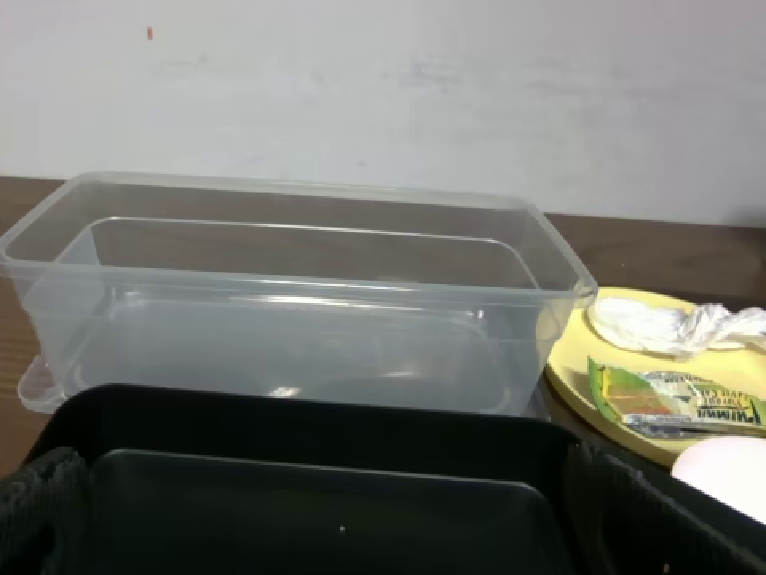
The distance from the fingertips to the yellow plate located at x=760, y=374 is 0.417 meters.
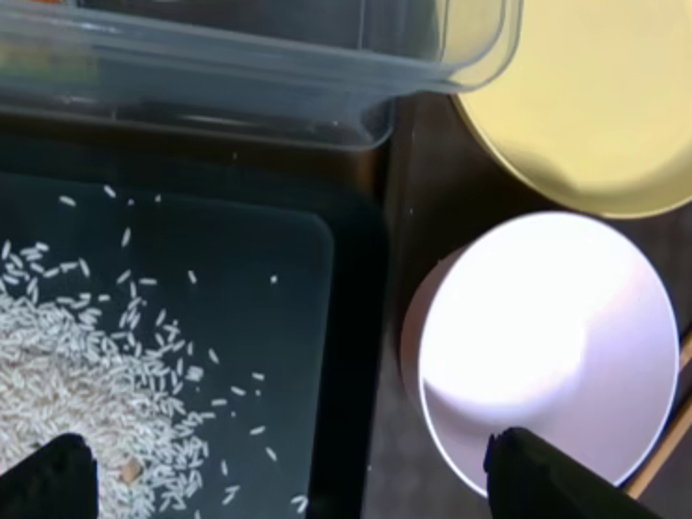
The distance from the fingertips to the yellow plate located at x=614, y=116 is 0.283 meters.
